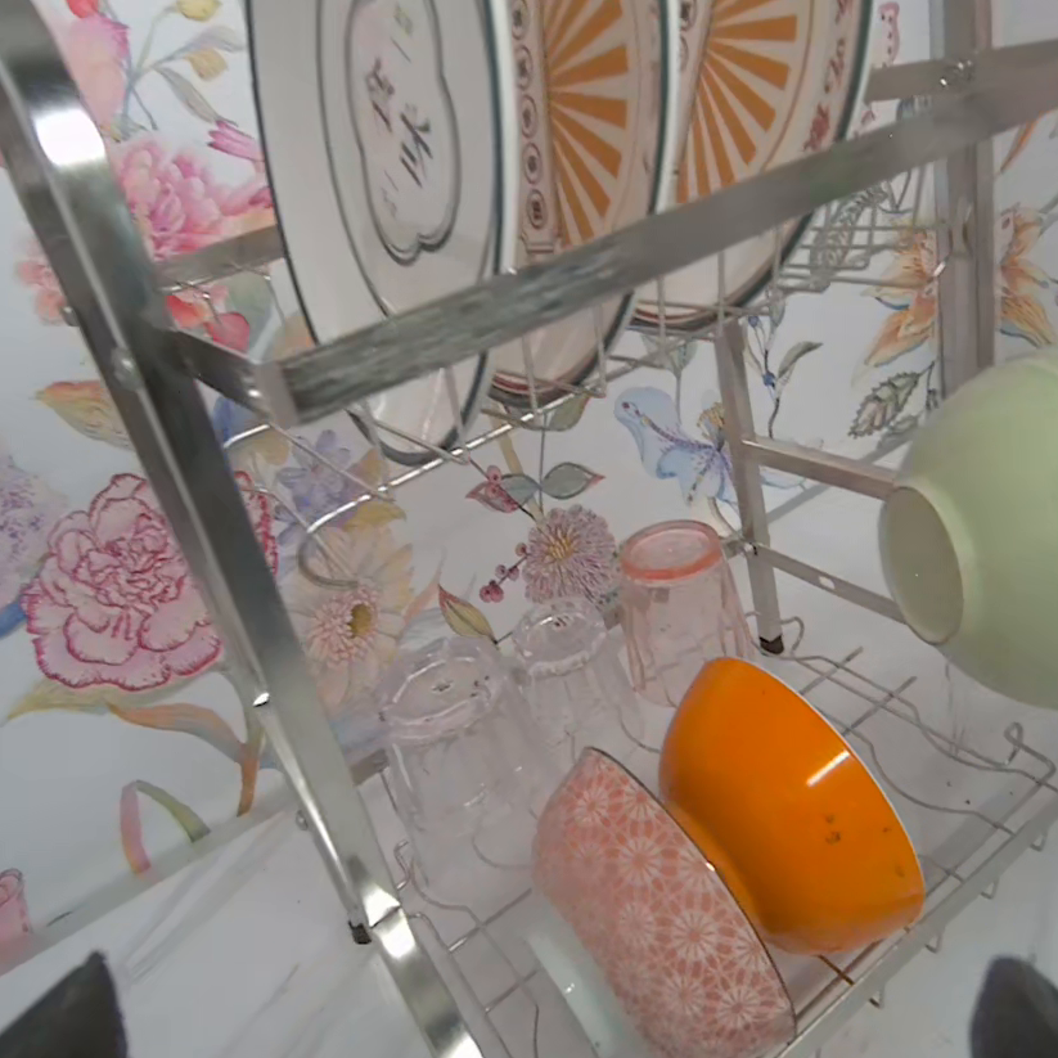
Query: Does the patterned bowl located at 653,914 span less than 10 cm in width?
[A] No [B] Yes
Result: [B]
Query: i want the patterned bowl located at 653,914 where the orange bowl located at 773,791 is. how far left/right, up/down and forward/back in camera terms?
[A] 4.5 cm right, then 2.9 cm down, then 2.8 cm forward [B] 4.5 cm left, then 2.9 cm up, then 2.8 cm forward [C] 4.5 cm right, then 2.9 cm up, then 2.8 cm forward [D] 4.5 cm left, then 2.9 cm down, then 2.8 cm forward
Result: [C]
